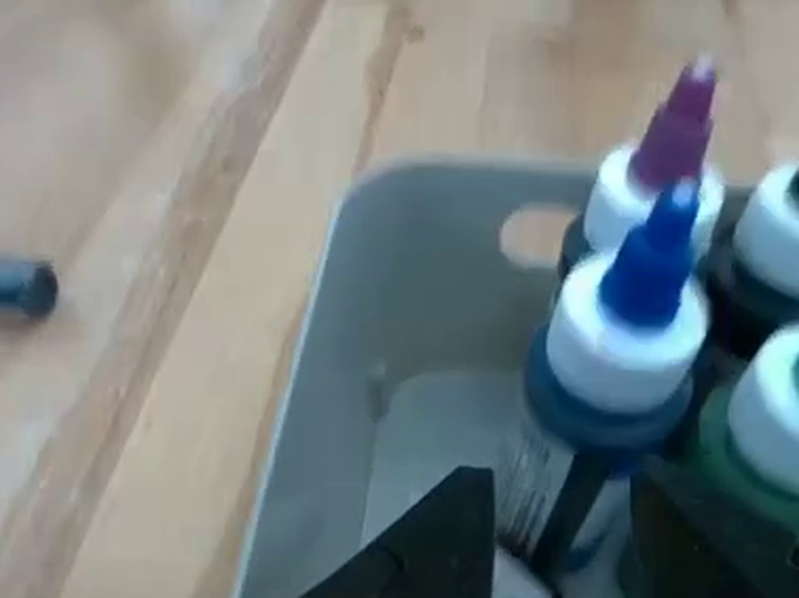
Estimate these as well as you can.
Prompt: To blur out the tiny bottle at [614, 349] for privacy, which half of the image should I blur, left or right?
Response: right

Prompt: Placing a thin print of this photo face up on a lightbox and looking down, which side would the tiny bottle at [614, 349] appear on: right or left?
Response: right

